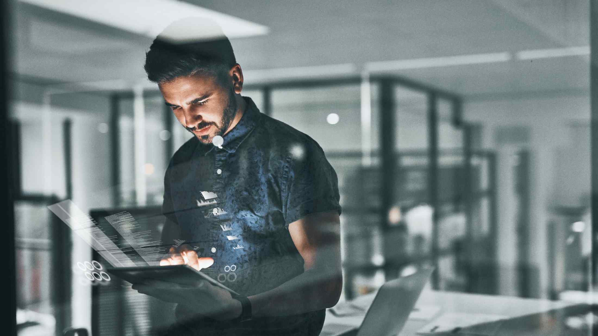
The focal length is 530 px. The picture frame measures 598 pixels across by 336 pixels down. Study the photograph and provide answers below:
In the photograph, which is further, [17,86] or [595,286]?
[17,86]

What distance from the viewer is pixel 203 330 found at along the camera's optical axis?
60.2 inches

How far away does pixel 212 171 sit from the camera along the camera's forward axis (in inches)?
59.2

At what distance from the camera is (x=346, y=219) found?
149 cm

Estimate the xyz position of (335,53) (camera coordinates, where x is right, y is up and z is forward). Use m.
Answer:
(0.10, 0.33, 1.51)

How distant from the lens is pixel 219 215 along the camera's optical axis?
4.90 ft

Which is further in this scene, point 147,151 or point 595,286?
point 147,151

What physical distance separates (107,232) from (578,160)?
1.30 metres

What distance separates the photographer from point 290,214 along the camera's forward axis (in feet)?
4.72

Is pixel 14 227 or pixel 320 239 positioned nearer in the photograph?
pixel 320 239

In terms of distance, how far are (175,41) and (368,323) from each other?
988mm

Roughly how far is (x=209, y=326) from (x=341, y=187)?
0.54 meters

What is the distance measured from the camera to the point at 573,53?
134 cm

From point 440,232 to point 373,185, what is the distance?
22 cm

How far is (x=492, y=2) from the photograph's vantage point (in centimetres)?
140

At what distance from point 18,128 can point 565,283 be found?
1637 mm

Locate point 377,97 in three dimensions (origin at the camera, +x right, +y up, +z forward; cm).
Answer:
(22, 20, 151)

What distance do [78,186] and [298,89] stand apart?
734 millimetres

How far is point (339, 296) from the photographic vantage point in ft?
4.98

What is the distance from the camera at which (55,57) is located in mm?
1644

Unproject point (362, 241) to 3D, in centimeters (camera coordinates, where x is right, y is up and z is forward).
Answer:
(18, -21, 150)
